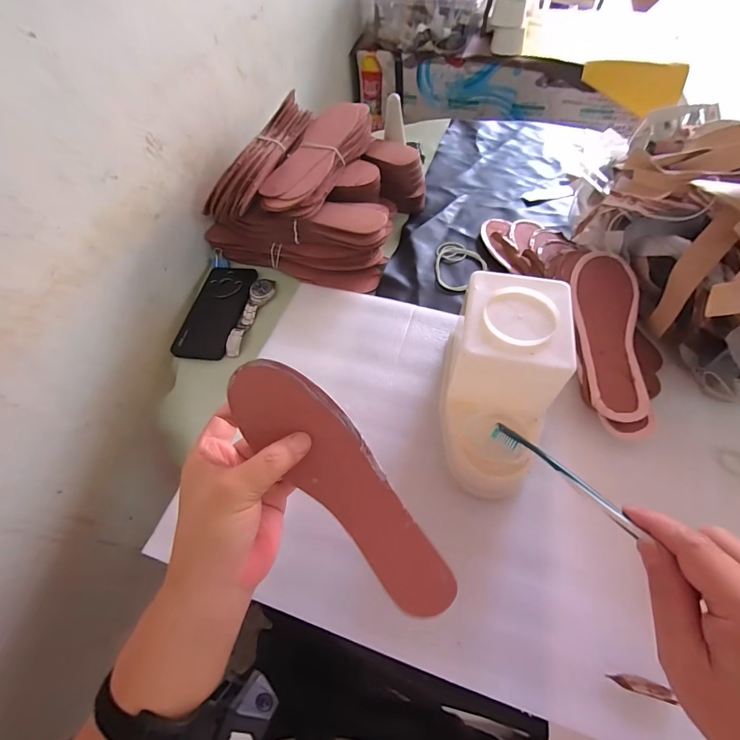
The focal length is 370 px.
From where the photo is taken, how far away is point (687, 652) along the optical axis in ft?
0.69

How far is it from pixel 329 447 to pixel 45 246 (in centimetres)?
35.3

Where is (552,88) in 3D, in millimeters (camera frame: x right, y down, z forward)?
(420, -648, 859)

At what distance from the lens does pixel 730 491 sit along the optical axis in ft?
1.24

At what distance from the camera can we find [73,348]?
1.371 feet

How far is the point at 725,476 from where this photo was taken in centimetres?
38.4

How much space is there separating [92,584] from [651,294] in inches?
32.21

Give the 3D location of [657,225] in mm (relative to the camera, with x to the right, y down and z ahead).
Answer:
(322, -162, 419)

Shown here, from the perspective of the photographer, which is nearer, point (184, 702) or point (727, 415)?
point (184, 702)

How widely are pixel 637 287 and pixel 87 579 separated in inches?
31.42

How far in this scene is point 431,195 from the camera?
0.65 m

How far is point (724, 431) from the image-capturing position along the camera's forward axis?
40.0 cm

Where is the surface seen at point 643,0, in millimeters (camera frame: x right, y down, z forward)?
(991, -1337, 1350)

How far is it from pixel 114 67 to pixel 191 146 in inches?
5.04

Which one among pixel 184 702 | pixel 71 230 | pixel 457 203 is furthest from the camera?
pixel 457 203

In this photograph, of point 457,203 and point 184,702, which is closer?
point 184,702

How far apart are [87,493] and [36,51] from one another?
472 mm

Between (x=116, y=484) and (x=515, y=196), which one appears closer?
(x=116, y=484)

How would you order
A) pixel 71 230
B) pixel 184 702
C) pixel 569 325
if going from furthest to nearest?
1. pixel 71 230
2. pixel 569 325
3. pixel 184 702

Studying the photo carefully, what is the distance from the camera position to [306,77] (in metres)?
0.77

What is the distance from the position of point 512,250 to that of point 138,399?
1.890ft

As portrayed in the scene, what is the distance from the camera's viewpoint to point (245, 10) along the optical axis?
0.56m

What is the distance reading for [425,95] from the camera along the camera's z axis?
3.042 ft
